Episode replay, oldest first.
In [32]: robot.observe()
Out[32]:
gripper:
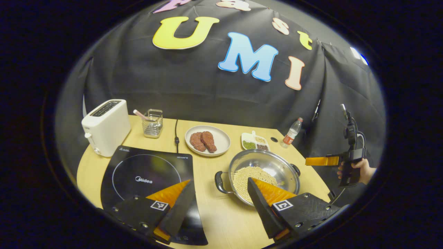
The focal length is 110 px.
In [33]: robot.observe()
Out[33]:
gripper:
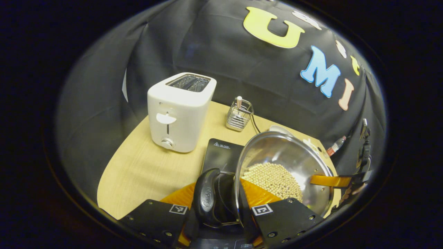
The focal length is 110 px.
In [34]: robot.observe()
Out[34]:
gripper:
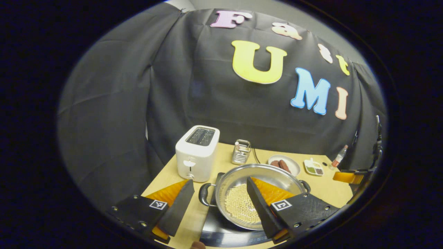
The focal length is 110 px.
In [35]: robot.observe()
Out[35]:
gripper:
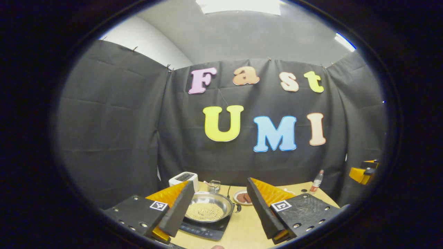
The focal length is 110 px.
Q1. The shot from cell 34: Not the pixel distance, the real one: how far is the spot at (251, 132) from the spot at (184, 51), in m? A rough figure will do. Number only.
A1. 0.57

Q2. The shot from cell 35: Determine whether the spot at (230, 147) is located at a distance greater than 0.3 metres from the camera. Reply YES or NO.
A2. YES

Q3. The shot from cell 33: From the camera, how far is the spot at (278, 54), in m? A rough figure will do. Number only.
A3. 0.31

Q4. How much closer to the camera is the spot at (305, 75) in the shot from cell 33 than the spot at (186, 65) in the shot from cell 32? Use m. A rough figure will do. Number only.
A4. 0.10

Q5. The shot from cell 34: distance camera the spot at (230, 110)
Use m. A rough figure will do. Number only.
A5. 0.50

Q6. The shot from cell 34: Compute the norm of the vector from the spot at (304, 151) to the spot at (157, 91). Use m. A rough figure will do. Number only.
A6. 0.90

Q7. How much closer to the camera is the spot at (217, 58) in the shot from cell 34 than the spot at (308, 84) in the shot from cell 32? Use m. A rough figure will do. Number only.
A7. 0.22

